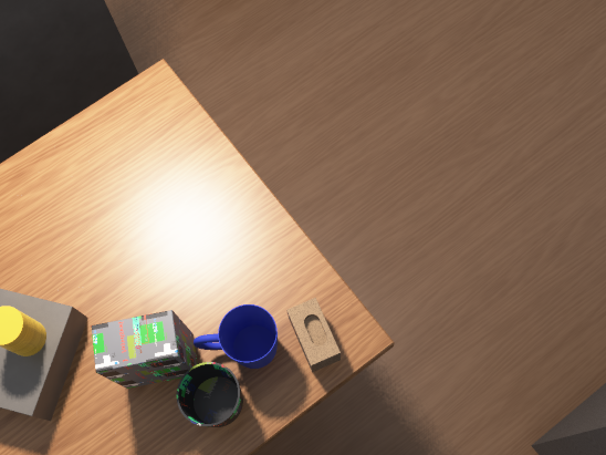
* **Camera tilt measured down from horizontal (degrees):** 69 degrees
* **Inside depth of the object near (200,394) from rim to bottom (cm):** 6.8 cm
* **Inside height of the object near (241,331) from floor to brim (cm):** 8.1 cm
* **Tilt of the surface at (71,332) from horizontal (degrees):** 90 degrees
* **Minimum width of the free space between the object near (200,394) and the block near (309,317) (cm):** 8.9 cm
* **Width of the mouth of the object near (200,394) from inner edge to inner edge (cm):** 7.0 cm
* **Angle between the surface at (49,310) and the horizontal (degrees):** 0 degrees
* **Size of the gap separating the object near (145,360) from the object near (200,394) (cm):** 0.5 cm
